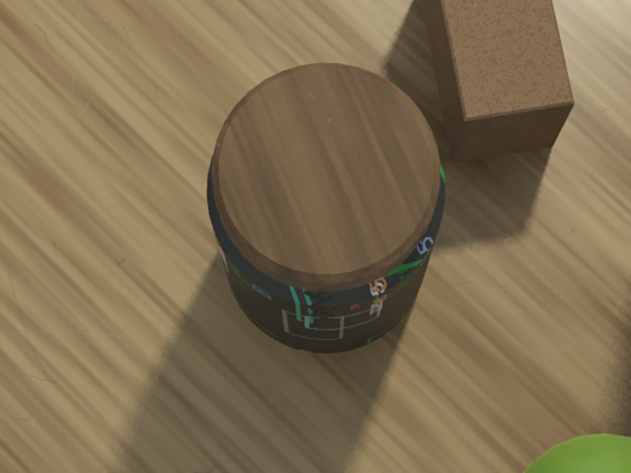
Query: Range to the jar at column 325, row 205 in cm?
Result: 40 cm
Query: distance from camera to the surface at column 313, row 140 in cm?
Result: 40 cm
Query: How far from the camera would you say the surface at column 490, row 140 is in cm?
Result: 49 cm
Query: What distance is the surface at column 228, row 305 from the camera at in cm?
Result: 50 cm
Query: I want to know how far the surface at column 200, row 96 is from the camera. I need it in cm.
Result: 52 cm
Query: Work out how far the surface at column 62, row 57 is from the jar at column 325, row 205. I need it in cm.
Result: 16 cm
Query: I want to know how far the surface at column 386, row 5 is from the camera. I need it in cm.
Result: 52 cm
